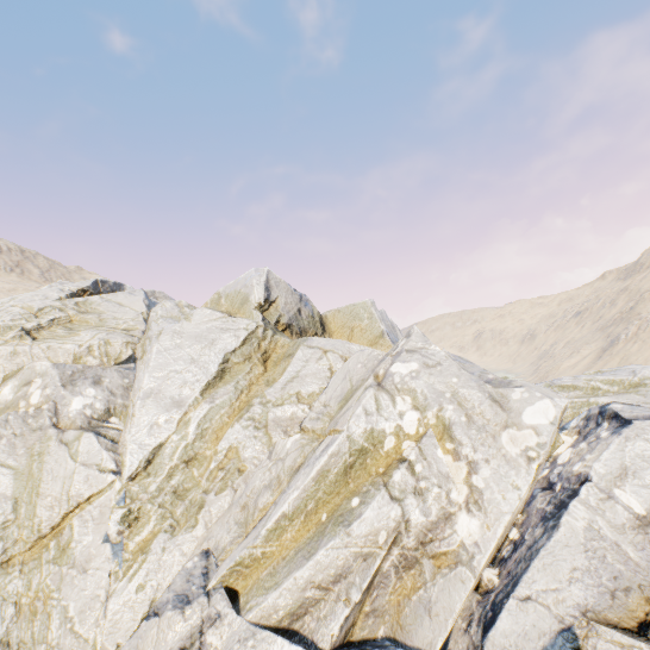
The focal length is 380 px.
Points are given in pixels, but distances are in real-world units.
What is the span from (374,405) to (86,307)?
66.8 feet

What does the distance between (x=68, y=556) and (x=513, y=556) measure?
482 inches

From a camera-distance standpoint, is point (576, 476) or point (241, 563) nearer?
point (576, 476)

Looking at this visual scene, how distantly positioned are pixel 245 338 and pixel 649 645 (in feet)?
45.8

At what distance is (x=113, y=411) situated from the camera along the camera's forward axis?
1486 centimetres

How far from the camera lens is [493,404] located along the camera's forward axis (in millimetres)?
8335

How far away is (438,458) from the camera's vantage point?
303 inches

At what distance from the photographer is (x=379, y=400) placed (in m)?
9.20

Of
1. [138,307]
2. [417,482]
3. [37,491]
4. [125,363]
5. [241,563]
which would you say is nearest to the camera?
[417,482]

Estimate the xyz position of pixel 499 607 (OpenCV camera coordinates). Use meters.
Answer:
(2.70, 4.37, 5.86)

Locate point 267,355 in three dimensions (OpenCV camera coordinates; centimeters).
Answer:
(-246, 132, 1645)

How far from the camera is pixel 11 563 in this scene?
12.0 meters

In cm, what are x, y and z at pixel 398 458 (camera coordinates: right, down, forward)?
(161, 293, 832)

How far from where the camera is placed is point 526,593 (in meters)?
5.80

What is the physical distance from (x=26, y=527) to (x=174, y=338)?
7.67m

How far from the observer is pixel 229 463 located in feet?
41.2

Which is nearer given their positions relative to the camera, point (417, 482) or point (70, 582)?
point (417, 482)

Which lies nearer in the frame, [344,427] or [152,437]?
[344,427]

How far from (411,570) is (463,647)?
4.59 ft

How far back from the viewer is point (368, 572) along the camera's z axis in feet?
22.5

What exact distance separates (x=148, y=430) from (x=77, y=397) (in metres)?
3.99

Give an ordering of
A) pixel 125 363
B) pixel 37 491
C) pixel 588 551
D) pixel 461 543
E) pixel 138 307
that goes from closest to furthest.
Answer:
pixel 588 551 → pixel 461 543 → pixel 37 491 → pixel 125 363 → pixel 138 307

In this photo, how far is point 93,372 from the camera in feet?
53.2
